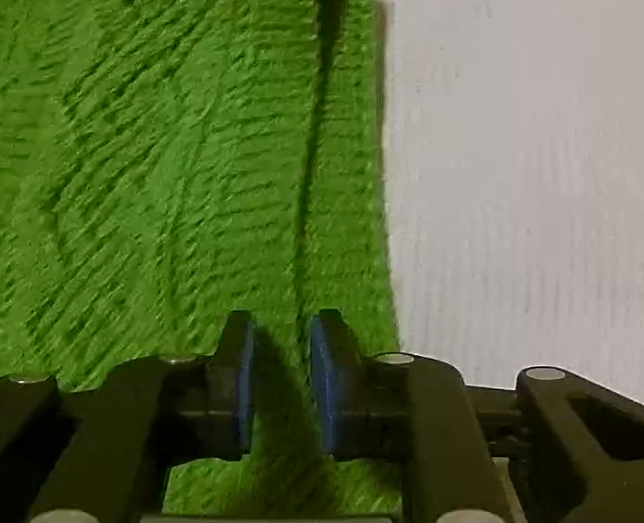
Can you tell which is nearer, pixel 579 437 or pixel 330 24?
pixel 579 437

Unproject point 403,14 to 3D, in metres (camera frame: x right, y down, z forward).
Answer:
(0.024, -0.069, 0.185)

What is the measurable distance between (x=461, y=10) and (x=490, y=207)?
0.059 metres

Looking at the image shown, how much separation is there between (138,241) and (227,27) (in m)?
0.063

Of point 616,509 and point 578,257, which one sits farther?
point 578,257

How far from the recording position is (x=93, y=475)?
0.067 m

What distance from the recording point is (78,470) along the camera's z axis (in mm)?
68

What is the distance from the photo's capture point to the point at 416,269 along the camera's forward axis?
0.164 m

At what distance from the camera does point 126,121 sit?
18.2cm

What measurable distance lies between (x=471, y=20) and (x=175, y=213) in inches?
3.75

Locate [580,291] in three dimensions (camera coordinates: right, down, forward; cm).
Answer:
(5.9, 0.8, 14.8)

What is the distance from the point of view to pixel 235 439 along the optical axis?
0.095 meters

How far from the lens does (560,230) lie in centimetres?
15.4

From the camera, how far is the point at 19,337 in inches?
7.02

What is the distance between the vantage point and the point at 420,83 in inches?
6.98

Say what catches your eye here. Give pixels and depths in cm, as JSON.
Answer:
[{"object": "white bedsheet", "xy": [597, 10], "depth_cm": 16.4}]

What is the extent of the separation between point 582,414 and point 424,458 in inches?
1.05

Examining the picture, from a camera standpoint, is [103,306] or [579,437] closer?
[579,437]
